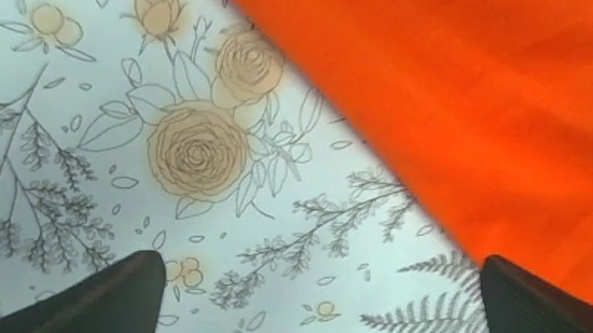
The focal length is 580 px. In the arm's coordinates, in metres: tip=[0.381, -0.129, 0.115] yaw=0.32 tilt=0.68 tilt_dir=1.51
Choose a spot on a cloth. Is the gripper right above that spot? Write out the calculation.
Cloth: pixel (517, 27)
Going straight down, the gripper lands at: (252, 184)
Error right in the picture: about 0.112 m
Error up in the picture: about 0.064 m
Picture right, in the arm's axes = (cos(yaw), sin(yaw)) = (cos(0.32), sin(0.32)) = (0.949, 0.315)
Picture up, in the arm's axes = (-sin(yaw), cos(yaw)) = (-0.315, 0.949)
Move = error right * picture right + error up * picture up = 0.112 * (0.949, 0.315) + 0.064 * (-0.315, 0.949) = (0.086, 0.096) m
Goal = tip + move = (0.381, -0.129) + (0.086, 0.096) = (0.467, -0.033) m
Distance to move = sqrt(0.086^2 + 0.096^2) = 0.129 m
Lined up (within 0.02 m)? 0.129 >= 0.02, so no
